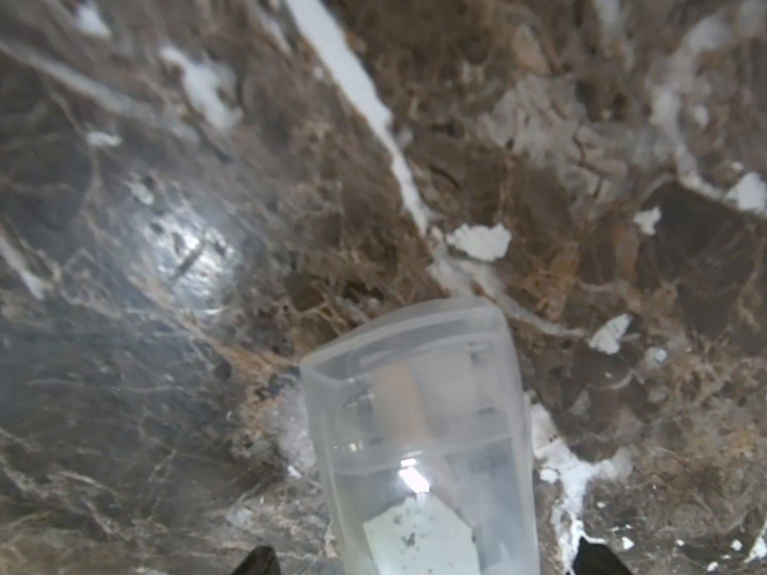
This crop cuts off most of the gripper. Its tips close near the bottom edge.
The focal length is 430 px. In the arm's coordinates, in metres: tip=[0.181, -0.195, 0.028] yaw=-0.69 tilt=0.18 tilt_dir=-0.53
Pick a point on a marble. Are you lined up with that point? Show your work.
Marble: pixel (109, 201)
Going straight down, the gripper lands at: (425, 569)
Error right in the image ~ -0.052 m
Error up in the image ~ 0.072 m
Image right, in the arm's axes = (cos(yaw), sin(yaw)) = (cos(-0.69), sin(-0.69)) = (0.771, -0.637)
Image up, in the arm's axes = (-sin(yaw), cos(yaw)) = (0.637, 0.771)
Move = error right * image right + error up * image up = -0.052 * (0.771, -0.637) + 0.072 * (0.637, 0.771) = (0.006, 0.089) m
Goal = tip + move = (0.181, -0.195) + (0.006, 0.089) = (0.187, -0.106) m
Distance to move = sqrt(0.006**2 + 0.089**2) = 0.089 m
Lined up (within 0.02 m)? 0.089 >= 0.02, so no
